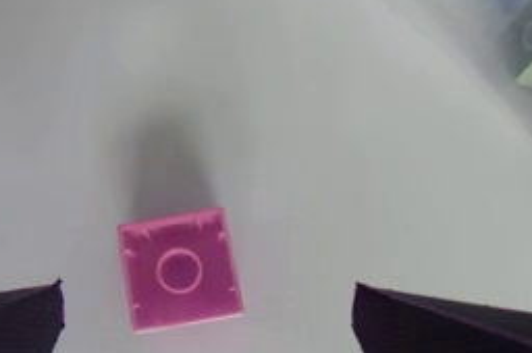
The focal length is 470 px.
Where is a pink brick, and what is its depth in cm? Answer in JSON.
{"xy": [179, 273], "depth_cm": 13.1}
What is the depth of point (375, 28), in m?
0.180
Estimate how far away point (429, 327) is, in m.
0.072
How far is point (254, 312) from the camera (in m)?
0.148
